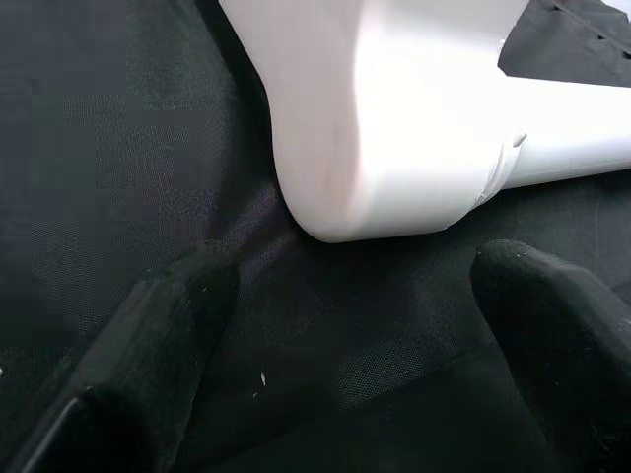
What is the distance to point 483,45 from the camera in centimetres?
9.5

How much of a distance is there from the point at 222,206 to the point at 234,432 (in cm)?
5.8

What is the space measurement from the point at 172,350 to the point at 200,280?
0.01 meters

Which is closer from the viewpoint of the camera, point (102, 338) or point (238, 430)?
point (102, 338)

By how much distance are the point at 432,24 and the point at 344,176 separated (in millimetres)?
38

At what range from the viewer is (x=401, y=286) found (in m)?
0.12

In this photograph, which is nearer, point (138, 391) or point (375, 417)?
point (138, 391)

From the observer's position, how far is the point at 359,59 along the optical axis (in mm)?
80

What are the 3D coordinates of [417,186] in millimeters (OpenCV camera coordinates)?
(22, -11, 88)

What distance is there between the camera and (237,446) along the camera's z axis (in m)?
0.09

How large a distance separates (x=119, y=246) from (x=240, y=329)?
0.117 feet

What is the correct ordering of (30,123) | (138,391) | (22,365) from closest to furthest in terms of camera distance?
1. (138,391)
2. (22,365)
3. (30,123)

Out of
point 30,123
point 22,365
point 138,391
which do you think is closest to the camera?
point 138,391

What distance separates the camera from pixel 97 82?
0.12 metres

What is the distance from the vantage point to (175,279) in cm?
7.2

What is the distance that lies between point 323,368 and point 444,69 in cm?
7.8

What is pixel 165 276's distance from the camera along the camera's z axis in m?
0.07

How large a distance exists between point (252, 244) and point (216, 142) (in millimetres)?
35

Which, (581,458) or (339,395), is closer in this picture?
(581,458)

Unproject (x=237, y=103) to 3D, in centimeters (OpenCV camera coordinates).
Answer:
(-2.7, -4.4, 13.4)

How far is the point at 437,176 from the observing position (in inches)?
3.51

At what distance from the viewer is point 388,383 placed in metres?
0.10

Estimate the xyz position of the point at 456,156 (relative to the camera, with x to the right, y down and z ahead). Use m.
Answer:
(0.031, -0.018, 0.090)
